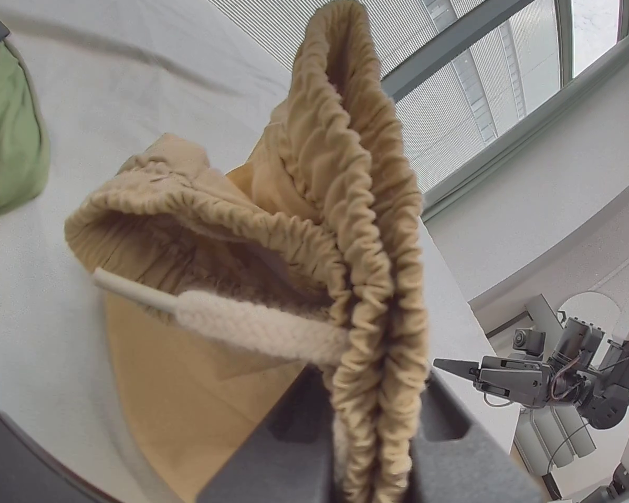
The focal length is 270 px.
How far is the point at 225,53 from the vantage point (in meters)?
0.545

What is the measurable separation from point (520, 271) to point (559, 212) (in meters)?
0.522

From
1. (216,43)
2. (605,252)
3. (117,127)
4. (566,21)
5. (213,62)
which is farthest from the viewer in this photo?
(605,252)

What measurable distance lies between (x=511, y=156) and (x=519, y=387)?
6.761 feet

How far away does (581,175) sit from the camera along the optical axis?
1.309 meters

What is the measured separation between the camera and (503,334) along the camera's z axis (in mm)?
2140

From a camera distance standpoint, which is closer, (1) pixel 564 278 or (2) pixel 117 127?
(2) pixel 117 127

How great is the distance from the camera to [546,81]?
4.305ft

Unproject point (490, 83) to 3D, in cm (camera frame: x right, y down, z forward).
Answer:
(110.6, -104.4, 127.3)

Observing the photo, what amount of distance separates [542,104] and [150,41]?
8.252 ft

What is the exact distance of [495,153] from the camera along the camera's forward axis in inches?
63.35

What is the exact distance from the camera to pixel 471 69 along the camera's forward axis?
1.169 meters

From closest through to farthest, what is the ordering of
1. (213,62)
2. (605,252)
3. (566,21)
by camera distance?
1. (213,62)
2. (566,21)
3. (605,252)

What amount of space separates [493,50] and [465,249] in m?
1.411

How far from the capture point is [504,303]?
2.155 metres

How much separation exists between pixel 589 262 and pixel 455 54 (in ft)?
7.209

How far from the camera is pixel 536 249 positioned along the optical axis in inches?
60.46

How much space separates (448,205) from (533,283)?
46.24 inches

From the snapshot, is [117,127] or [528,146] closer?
[117,127]

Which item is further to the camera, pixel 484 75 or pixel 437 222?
pixel 437 222

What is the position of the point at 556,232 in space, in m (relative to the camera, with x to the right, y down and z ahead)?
(1.675, -0.061, 1.445)

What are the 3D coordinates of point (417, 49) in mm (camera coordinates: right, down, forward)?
(510, -1047, 1093)

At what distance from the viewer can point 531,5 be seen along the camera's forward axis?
0.820 metres
